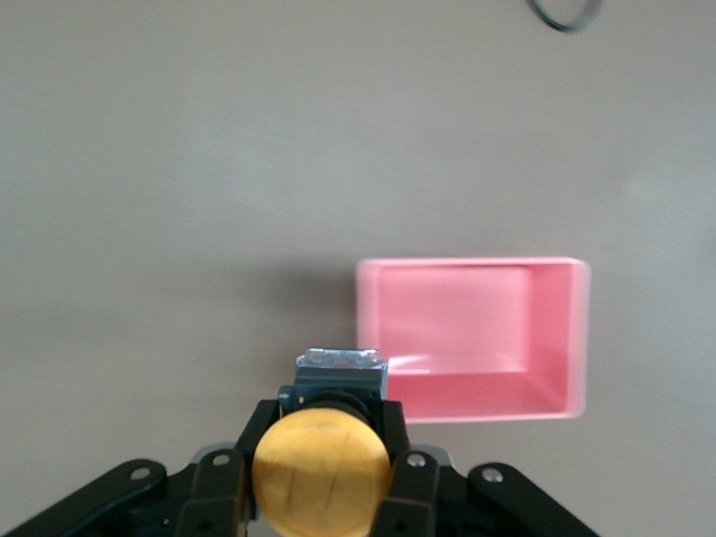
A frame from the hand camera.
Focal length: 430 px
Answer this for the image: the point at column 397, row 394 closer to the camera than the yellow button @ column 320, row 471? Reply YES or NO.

NO.

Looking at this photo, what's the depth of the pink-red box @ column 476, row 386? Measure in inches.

About 13.4in.

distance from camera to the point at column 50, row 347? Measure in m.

About 0.343m.

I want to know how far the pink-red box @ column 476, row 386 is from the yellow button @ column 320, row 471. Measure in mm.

roughly 249mm

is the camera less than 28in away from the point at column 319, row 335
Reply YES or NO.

YES.

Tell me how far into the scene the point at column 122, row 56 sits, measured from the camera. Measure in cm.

It's 32.4cm away.

